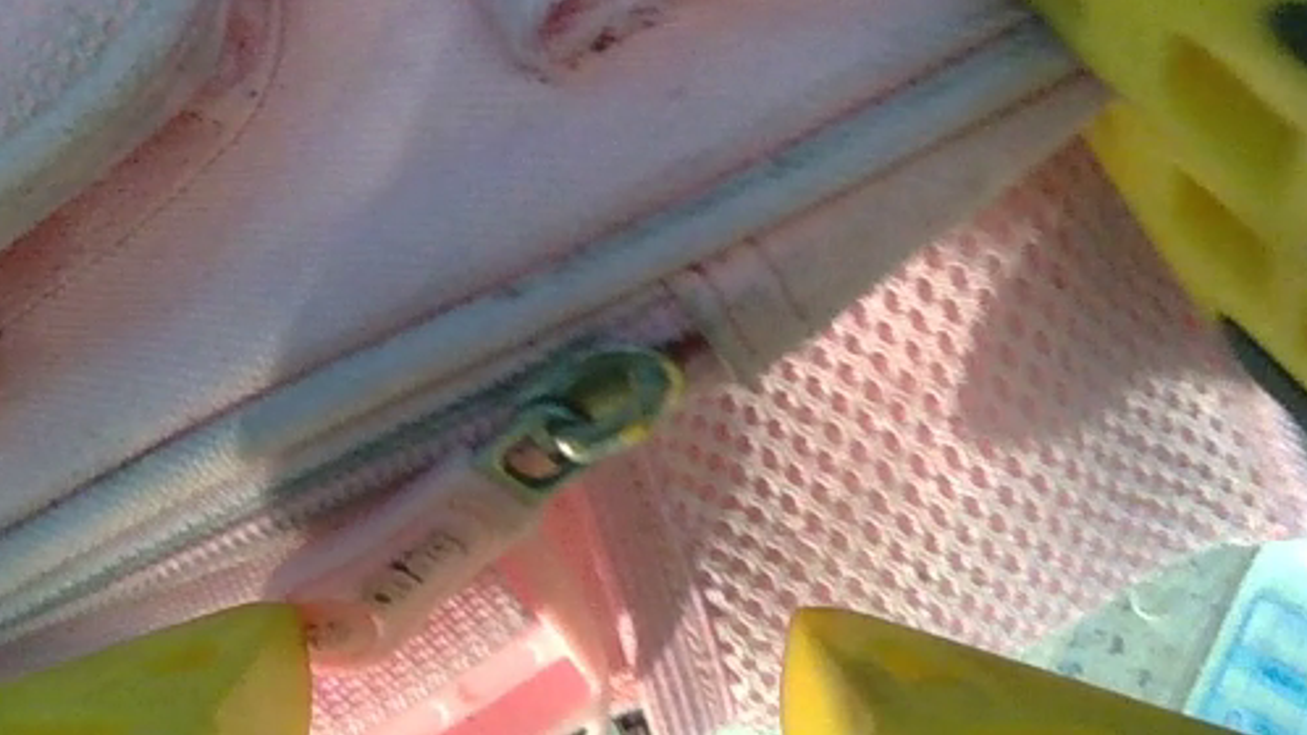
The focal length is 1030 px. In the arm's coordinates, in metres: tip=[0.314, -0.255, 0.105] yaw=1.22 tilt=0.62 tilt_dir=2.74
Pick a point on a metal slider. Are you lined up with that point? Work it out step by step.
Metal slider: pixel (586, 408)
Going straight down, the gripper lands at: (540, 655)
Gap right in the picture ~ 0.003 m
Gap up in the picture ~ 0.024 m
Picture right, in the arm's axes = (cos(yaw), sin(yaw)) = (cos(1.22), sin(1.22)) = (0.344, 0.939)
Picture up, in the arm's axes = (-sin(yaw), cos(yaw)) = (-0.939, 0.344)
Move = gap right * picture right + gap up * picture up = 0.003 * (0.344, 0.939) + 0.024 * (-0.939, 0.344) = (-0.022, 0.011) m
Goal = tip + move = (0.314, -0.255) + (-0.022, 0.011) = (0.292, -0.244) m
Distance to move = sqrt((-0.022)**2 + 0.011**2) = 0.025 m
Lined up (within 0.02 m)? 0.025 >= 0.02, so no
